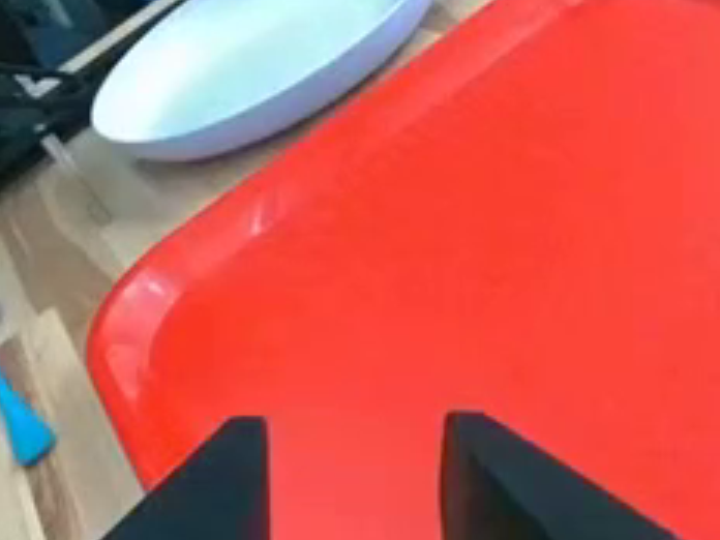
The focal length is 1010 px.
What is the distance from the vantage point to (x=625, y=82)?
0.452 meters

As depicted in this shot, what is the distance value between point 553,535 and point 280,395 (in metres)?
0.319

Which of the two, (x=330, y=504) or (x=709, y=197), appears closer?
(x=330, y=504)

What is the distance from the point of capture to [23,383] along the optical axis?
49.0 cm

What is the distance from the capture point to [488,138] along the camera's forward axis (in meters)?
0.466

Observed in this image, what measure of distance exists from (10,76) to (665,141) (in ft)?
1.741

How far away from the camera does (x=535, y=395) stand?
0.333 meters

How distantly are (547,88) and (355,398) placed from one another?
190mm

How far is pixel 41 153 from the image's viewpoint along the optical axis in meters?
0.727

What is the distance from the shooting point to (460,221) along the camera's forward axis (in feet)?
1.394

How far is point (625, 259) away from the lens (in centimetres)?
36.6

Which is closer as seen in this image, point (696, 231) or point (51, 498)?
point (696, 231)

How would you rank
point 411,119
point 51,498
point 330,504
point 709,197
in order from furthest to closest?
point 411,119 > point 51,498 > point 709,197 > point 330,504

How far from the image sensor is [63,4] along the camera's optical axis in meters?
3.262

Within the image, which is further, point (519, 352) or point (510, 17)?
point (510, 17)

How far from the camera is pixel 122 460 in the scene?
0.404 meters

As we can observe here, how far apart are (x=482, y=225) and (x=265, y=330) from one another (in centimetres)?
10.1

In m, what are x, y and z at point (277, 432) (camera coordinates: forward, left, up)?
(0.374, 0.031, -0.061)

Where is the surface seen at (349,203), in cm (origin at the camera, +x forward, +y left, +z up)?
(47.5, 0.6, 3.1)

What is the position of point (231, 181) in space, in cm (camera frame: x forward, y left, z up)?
(55.7, 7.3, 4.9)

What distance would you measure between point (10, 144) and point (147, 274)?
11.66 inches

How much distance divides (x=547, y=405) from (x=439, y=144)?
18.4 cm

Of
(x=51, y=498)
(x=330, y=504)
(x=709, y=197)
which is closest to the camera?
(x=330, y=504)
